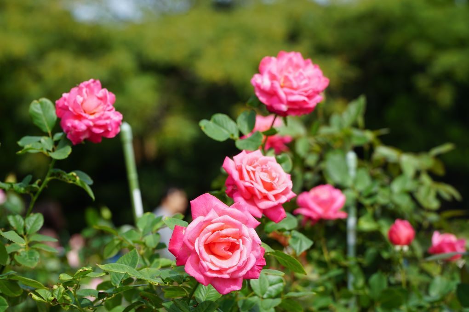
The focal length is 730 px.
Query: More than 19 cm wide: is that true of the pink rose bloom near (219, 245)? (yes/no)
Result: No
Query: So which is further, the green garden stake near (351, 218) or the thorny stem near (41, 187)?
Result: The green garden stake
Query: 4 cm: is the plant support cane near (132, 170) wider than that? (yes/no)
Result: No
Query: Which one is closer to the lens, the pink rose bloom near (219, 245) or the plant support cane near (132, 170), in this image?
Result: The pink rose bloom
